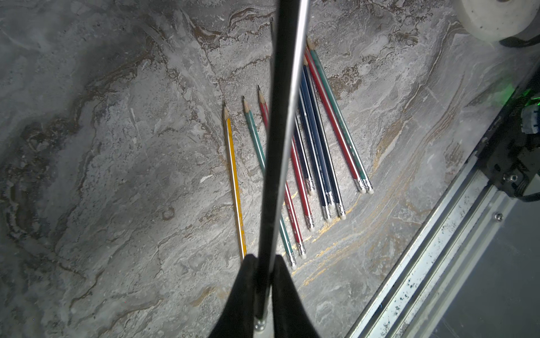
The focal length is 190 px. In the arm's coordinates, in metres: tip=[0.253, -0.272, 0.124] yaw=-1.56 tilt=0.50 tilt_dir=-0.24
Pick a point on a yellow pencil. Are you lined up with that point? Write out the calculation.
Yellow pencil: pixel (229, 146)
Where the gripper would land: (266, 266)
Error right in the picture ≈ -0.024 m
Error up in the picture ≈ 0.066 m
Picture right, in the arm's axes = (cos(yaw), sin(yaw)) = (cos(-1.56), sin(-1.56)) = (0.011, -1.000)
Picture up, in the arm's axes = (-sin(yaw), cos(yaw)) = (1.000, 0.011)
Move = error right · picture right + error up · picture up = -0.024 · (0.011, -1.000) + 0.066 · (1.000, 0.011) = (0.066, 0.025) m
Target = tip + move = (0.253, -0.272) + (0.066, 0.025) = (0.319, -0.247) m
Length of the move = √(0.066² + 0.025²) = 0.071 m
Lined up (within 0.02 m)? 0.071 ≥ 0.02, so no
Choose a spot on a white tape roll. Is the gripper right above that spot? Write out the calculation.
White tape roll: pixel (481, 22)
Where the gripper would land: (266, 266)
Error right in the picture ≈ 0.284 m
Error up in the picture ≈ 0.209 m
Picture right, in the arm's axes = (cos(yaw), sin(yaw)) = (cos(-1.56), sin(-1.56)) = (0.011, -1.000)
Picture up, in the arm's axes = (-sin(yaw), cos(yaw)) = (1.000, 0.011)
Move = error right · picture right + error up · picture up = 0.284 · (0.011, -1.000) + 0.209 · (1.000, 0.011) = (0.212, -0.282) m
Target = tip + move = (0.253, -0.272) + (0.212, -0.282) = (0.465, -0.554) m
Length of the move = √(0.212² + (-0.282)²) = 0.353 m
Lined up (within 0.02 m)? 0.353 ≥ 0.02, so no
